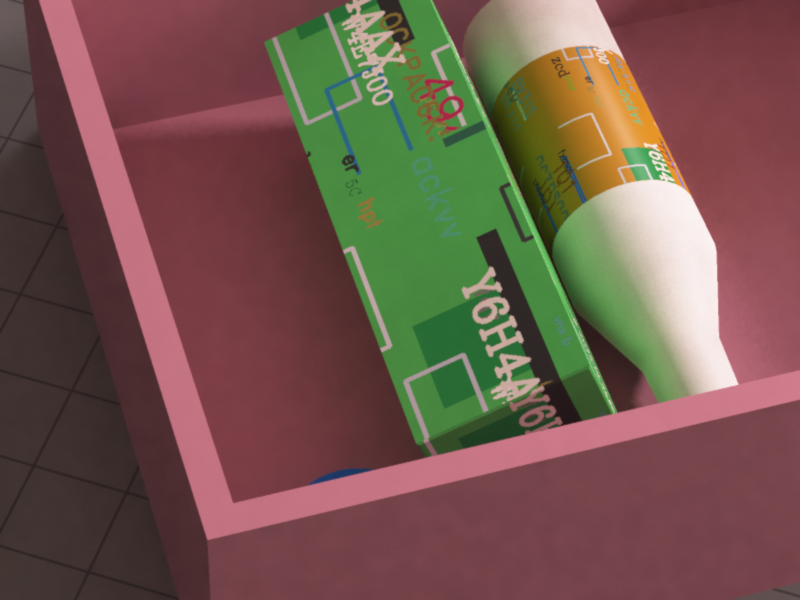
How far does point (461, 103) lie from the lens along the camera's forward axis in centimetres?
103.4

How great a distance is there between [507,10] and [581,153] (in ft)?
0.275

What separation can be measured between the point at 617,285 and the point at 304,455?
0.446 ft

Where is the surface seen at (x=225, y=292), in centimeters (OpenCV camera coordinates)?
(-7.0, -0.3, 109.2)

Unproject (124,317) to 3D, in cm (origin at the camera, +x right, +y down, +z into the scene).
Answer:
(-9.9, 0.6, 97.6)

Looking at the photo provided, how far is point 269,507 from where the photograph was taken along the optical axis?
88.5 centimetres

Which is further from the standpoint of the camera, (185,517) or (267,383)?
(267,383)

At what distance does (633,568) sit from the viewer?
97.1 centimetres

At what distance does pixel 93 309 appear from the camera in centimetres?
108.2

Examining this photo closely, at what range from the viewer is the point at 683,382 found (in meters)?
1.015

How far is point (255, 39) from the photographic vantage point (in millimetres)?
1130

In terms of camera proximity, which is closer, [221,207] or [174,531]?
[174,531]

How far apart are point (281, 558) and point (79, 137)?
0.189m

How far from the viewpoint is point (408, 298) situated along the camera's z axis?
0.994m

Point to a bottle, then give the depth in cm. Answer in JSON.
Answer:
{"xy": [602, 187], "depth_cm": 105.4}

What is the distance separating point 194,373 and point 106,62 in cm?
14.0

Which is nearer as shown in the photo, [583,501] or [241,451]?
[583,501]

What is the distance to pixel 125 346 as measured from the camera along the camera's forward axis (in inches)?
39.13
